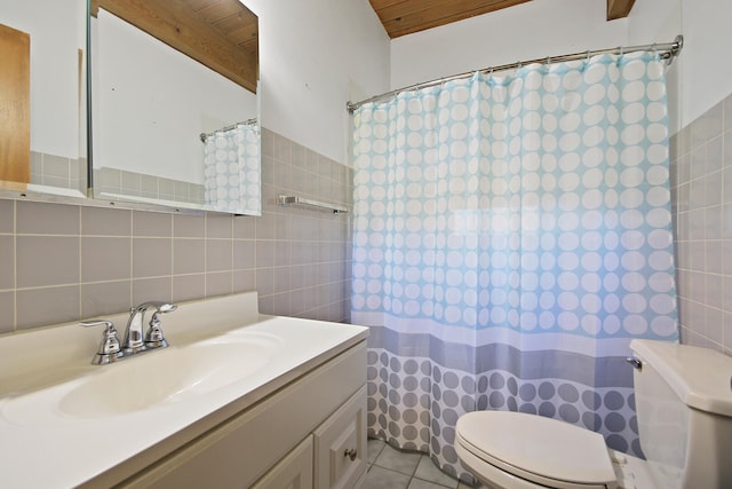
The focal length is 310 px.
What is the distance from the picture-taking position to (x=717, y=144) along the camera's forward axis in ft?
3.22

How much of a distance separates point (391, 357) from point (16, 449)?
142 centimetres

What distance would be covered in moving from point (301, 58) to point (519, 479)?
1765 millimetres

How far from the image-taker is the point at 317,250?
4.94ft

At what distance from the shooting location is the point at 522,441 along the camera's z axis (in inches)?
39.8

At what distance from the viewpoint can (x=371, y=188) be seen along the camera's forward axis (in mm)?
1697

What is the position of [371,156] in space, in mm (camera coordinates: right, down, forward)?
(28, -482, 1699)

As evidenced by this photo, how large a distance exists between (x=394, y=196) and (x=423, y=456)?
4.43ft

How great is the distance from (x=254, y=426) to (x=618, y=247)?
144 centimetres

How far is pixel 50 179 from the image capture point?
651 millimetres

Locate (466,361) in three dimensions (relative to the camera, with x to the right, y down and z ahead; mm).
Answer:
(463, 539, 1435)

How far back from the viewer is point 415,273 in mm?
1583

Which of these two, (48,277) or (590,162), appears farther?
(590,162)

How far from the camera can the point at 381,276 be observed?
5.53ft

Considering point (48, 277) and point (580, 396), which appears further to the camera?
point (580, 396)

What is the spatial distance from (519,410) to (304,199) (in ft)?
4.31

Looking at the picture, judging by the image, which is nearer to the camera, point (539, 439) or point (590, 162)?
point (539, 439)

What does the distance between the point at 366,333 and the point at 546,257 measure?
35.1 inches

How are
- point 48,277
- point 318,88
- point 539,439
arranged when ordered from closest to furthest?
1. point 48,277
2. point 539,439
3. point 318,88

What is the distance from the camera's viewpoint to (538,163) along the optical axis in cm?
134

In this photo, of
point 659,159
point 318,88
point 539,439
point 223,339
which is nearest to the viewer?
point 223,339

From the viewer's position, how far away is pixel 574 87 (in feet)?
4.32

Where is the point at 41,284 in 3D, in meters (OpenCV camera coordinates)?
(-0.67, 0.08, 0.65)
